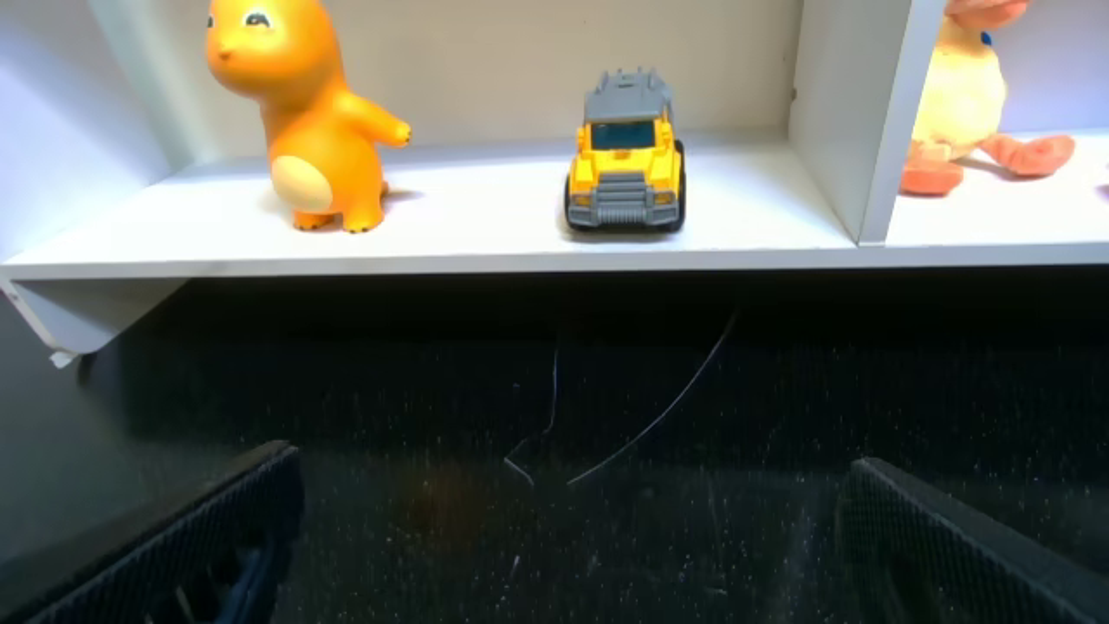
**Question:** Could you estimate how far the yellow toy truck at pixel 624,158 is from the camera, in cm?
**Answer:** Estimated at 28.7 centimetres.

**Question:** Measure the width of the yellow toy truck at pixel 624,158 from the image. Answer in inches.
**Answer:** Around 2.1 inches, I'd say.

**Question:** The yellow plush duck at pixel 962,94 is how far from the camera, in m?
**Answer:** Roughly 0.310 metres from the viewpoint.

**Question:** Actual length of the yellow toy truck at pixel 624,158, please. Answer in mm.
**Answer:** That's around 81 millimetres.

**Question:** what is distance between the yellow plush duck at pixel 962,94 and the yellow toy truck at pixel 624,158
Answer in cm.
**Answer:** My estimate is 19.8 centimetres.

